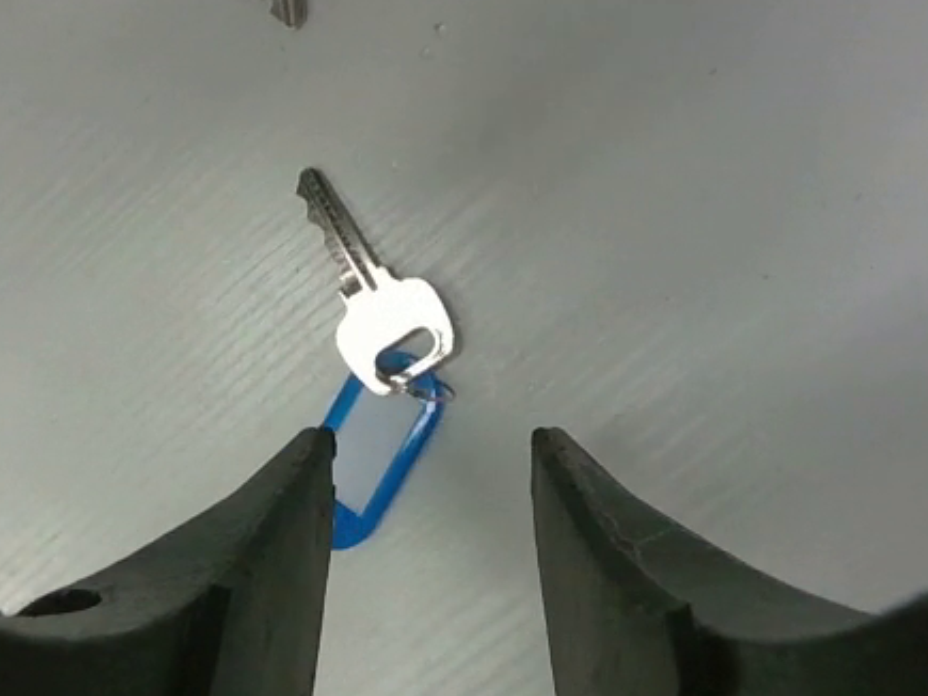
Operator: Would you say my fingertips are to the left of the blue-tagged key near (385, 432)?
Robot: no
Operator: Would the gripper fingertips undershoot the pinched key near (389, 308) given a forward move of 1.9 centimeters?
Robot: yes
Operator: How far should the pinched key near (389, 308) move left/right, up/down and forward/back, in the camera's frame, to reach where the blue-tagged key near (385, 432) is?
Robot: 0.1 centimeters left, 2.7 centimeters down and 0.3 centimeters forward
